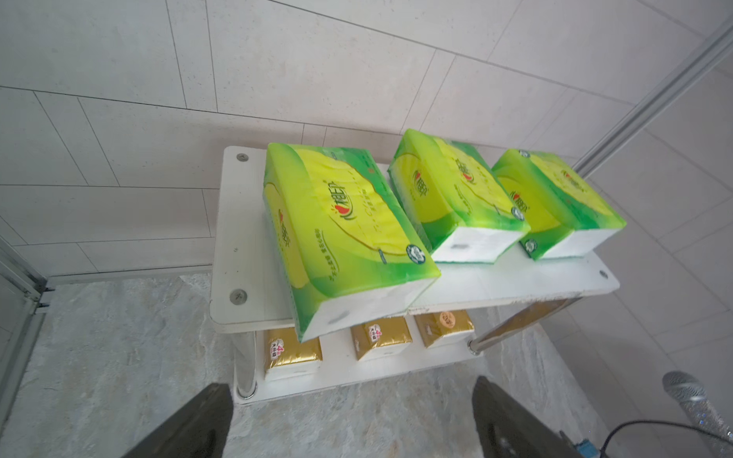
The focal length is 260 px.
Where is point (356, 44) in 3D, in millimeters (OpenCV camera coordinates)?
(-15, -228, 360)

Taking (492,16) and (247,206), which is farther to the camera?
(492,16)

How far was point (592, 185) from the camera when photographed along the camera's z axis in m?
0.73

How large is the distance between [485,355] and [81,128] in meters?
0.82

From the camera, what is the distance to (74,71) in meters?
0.28

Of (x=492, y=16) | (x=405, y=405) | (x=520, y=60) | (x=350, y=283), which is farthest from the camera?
(x=405, y=405)

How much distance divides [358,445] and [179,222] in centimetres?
48.9

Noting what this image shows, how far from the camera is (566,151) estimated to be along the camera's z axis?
68.3 centimetres

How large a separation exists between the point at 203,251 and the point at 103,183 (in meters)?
0.20

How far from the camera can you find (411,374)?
541 mm

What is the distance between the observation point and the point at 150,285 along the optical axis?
1.585 ft

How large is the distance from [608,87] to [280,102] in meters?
0.64

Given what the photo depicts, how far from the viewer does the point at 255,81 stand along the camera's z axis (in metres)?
0.35

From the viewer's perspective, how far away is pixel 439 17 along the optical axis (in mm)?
375

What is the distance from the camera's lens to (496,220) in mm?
248

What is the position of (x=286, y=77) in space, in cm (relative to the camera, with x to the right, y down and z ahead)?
(-10.8, -18.8, 35.6)

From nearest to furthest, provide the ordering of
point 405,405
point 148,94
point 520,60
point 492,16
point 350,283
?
point 350,283
point 148,94
point 492,16
point 520,60
point 405,405

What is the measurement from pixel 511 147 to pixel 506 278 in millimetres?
408

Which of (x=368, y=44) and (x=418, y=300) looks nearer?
(x=418, y=300)

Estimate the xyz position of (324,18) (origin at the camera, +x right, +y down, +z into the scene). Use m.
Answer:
(-0.052, -0.237, 0.327)

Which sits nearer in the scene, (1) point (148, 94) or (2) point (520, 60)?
(1) point (148, 94)

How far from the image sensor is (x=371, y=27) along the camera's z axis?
354 millimetres

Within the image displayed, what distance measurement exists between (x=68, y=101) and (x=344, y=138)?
34.4cm
